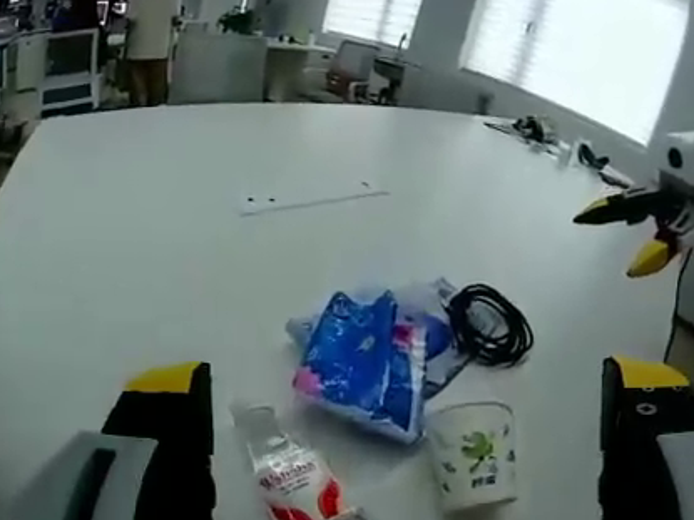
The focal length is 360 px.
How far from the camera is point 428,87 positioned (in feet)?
5.45

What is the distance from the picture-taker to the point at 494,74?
239.7 cm

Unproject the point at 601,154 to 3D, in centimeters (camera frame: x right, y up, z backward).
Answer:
(172.4, 68.3, -187.0)

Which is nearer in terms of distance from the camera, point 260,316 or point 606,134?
point 260,316

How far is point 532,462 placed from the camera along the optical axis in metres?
0.25

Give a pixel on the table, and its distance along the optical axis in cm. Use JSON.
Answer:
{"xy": [164, 214], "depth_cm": 46.2}

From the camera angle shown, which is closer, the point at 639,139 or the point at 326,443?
the point at 326,443

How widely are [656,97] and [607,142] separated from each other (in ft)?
1.64

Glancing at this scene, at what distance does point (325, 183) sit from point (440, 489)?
532 millimetres

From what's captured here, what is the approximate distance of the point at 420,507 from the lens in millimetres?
221

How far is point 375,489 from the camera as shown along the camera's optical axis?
232 millimetres

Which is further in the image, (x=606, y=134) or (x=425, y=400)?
(x=606, y=134)

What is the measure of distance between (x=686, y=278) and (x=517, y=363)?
7.728ft

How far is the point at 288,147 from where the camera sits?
0.74 m

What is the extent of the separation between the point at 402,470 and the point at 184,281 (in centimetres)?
29.3

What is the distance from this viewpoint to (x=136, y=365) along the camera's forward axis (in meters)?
0.27

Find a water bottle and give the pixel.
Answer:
[310,507]

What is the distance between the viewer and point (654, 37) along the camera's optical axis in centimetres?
126.3

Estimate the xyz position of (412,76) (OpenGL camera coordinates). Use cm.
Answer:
(31.5, 94.3, -161.6)
